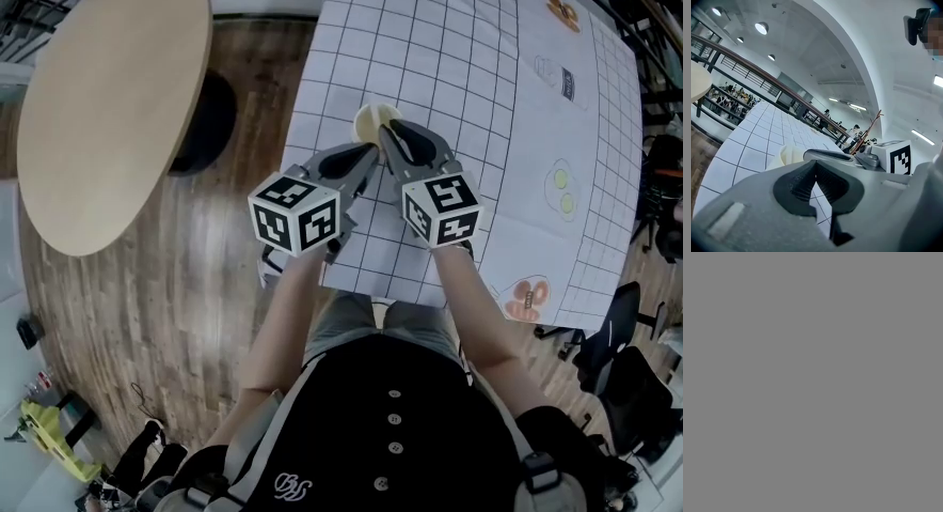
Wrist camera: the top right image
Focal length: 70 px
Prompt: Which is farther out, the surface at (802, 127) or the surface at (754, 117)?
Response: surface at (802, 127)

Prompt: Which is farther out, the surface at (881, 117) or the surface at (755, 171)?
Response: surface at (881, 117)

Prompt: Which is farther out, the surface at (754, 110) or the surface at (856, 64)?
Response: surface at (856, 64)

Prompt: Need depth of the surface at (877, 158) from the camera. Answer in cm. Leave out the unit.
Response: 9.9

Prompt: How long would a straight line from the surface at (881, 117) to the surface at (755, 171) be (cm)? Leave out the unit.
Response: 306.1

